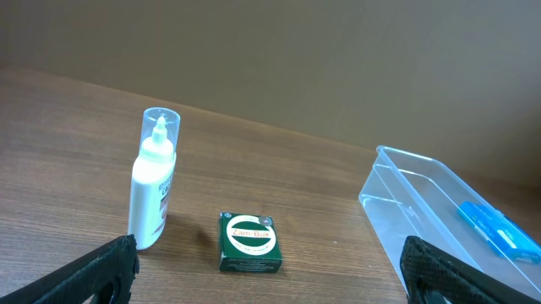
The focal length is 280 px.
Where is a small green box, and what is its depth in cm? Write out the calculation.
Position in the image: (250, 241)
Edge pixels: (218, 242), (277, 242)
Span in the image = 277 - 218 = 59 px
True span ≈ 6.3 cm
Depth = focal length · true span / span in the image = 280 · 6.3 / 59 = 29.9 cm
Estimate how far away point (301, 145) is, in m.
0.60
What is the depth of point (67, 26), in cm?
50.7
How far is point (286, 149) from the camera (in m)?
0.56
